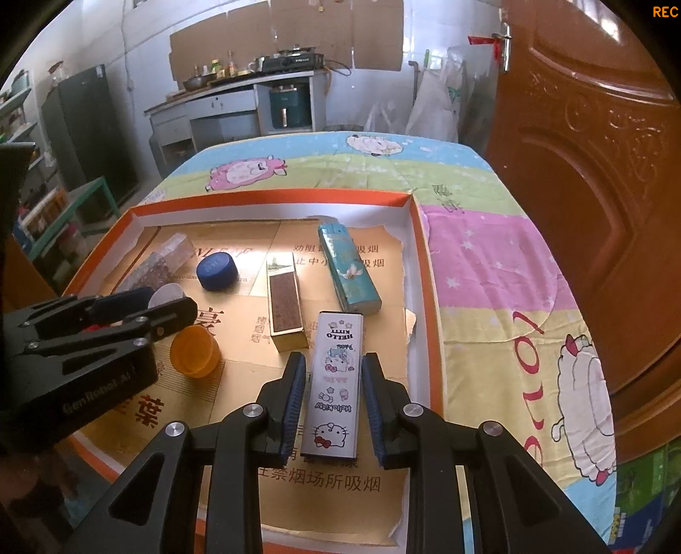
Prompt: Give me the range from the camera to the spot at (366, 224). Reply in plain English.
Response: 209 mm or so.

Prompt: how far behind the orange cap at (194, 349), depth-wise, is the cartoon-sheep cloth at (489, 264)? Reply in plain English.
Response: Around 55 mm deeper.

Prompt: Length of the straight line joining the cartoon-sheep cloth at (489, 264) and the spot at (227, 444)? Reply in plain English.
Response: Close to 211 mm.

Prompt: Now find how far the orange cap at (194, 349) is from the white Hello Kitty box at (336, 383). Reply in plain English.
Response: Close to 82 mm.

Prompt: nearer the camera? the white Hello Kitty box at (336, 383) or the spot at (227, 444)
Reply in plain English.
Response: It looks like the spot at (227, 444) is nearer.

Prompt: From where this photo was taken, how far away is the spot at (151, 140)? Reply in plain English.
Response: The spot at (151, 140) sits about 1424 mm away.

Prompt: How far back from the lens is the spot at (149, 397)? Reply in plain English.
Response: It's roughly 123 mm from the lens.

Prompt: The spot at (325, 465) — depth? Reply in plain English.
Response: 105 mm or so.

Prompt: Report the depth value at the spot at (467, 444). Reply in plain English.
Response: About 64 mm from the camera.

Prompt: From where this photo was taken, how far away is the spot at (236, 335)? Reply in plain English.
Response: About 150 mm.

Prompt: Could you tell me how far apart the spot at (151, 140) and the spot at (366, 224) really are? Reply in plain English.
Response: ~2215 mm

